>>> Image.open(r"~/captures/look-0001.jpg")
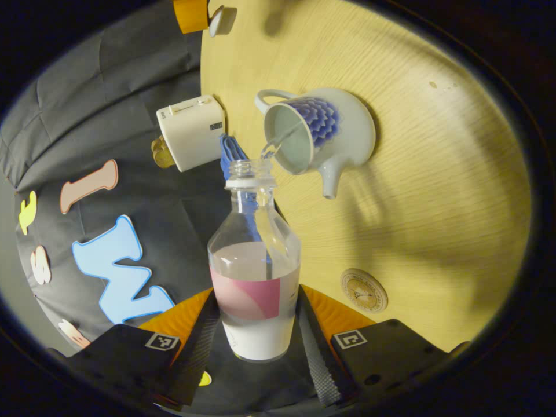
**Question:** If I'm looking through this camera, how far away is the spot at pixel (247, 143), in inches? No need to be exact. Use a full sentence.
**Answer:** The distance from the camera to the spot at pixel (247, 143) is 15 inches.

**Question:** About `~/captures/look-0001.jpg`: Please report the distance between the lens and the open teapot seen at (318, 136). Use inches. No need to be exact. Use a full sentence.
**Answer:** The distance from the camera to the open teapot seen at (318, 136) is 4 inches.

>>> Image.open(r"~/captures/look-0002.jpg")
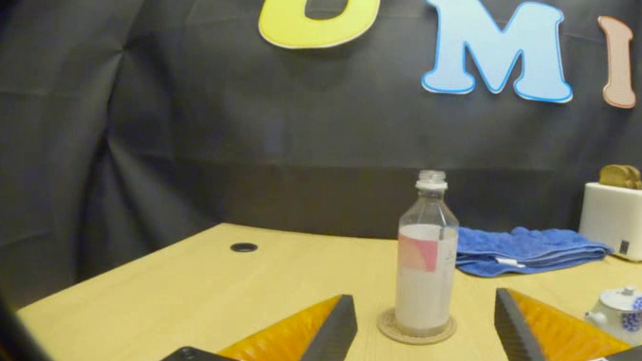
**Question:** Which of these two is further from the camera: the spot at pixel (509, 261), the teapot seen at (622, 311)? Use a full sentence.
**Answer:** Comparing the teapot seen at (622, 311) and the spot at pixel (509, 261), the more distant object is the spot at pixel (509, 261).

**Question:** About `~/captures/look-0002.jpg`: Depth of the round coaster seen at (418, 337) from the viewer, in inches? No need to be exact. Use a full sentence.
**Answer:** From where the picture was taken, the round coaster seen at (418, 337) is about 11 inches away.

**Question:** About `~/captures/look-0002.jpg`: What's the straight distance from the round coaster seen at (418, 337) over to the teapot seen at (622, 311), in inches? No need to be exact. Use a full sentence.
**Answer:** The round coaster seen at (418, 337) and the teapot seen at (622, 311) are 9 inches apart.

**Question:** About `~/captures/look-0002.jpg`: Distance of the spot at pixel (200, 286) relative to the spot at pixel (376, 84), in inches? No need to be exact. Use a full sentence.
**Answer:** The direct distance between the spot at pixel (376, 84) and the spot at pixel (200, 286) works out to 23 inches.

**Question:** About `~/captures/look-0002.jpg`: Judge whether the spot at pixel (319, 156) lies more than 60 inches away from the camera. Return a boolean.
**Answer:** False

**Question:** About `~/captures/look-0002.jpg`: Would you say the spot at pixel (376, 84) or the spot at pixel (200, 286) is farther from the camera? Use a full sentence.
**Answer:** In terms of distance to the camera, between the spot at pixel (376, 84) and the spot at pixel (200, 286) the larger belongs to the spot at pixel (376, 84).

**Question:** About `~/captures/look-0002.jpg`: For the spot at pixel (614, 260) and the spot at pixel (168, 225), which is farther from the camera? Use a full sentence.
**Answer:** Given the spot at pixel (614, 260) and the spot at pixel (168, 225), the farther one from the lens is the spot at pixel (168, 225).

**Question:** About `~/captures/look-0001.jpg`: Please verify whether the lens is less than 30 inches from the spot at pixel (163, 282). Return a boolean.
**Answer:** True

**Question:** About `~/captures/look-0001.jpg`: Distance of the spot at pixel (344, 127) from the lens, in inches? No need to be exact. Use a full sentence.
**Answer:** Along the camera's viewing axis, the spot at pixel (344, 127) is 5 inches out.

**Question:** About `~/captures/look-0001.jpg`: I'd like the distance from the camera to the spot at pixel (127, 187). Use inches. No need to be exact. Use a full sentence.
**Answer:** The distance from the camera to the spot at pixel (127, 187) is 18 inches.

